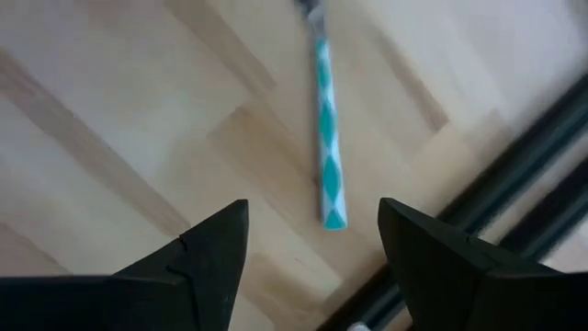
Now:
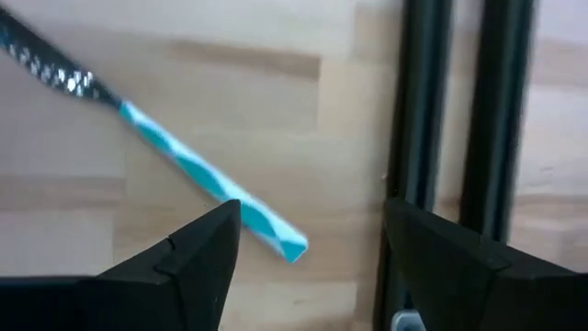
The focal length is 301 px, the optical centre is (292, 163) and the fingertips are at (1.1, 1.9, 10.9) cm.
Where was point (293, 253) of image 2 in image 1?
[332, 223]
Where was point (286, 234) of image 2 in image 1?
[338, 207]
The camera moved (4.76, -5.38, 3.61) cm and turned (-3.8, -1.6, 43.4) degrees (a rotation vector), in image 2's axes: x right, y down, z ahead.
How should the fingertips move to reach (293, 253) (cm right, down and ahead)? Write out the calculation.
Match in image 1: (332, 223)
Lens distortion: small
Corrected for the turn = (332, 223) rotated by (3.8, 1.6, -43.4) degrees = (363, 158)
Shift in y = 158 - 253 = -95 px
Pixels from centre = 158 - 163 = -5 px
Depth = (focal length × move down - pixels from centre × move ahead) / shift = (301 × (-5.38) - (-5) × 3.61) / (-95) = (-1619.38 - (-18.05)) / (-95) = -1601.33 / (-95) = 16.9 cm
Right of the camera = (x - centre x) × depth / focal length = (293 - 292) × 16.9 / 301 = 0.1 cm
Down from the camera = (y - centre y) × depth / focal length = (253 - 163) × 16.9 / 301 = 5.1 cm
Offset = (right, down, depth) - fingertips = (0.1, 5.1, 16.9) - (1.1, 1.9, 10.9) = (-1.0, 3.2, 6.0) cm
Would closing now pinch that exact spot? no
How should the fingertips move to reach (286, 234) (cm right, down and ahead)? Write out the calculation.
Match in image 1: (338, 207)
Lens distortion: small
Corrected for the turn = (338, 207) rotated by (3.8, 1.6, -43.4) degrees = (356, 142)
Shift in y = 142 - 234 = -92 px
Pixels from centre = 142 - 163 = -21 px
Depth = (focal length × move down - pixels from centre × move ahead) / shift = (301 × (-5.38) - (-21) × 3.61) / (-92) = (-1619.38 - (-75.81)) / (-92) = -1543.57 / (-92) = 16.8 cm
Right of the camera = (x - centre x) × depth / focal length = (286 - 292) × 16.8 / 301 = -0.3 cm
Down from the camera = (y - centre y) × depth / focal length = (234 - 163) × 16.8 / 301 = 4.0 cm
Offset = (right, down, depth) - fingertips = (-0.3, 4.0, 16.8) - (1.1, 1.9, 10.9) = (-1.4, 2.1, 5.9) cm
Would closing now pinch that exact spot? no
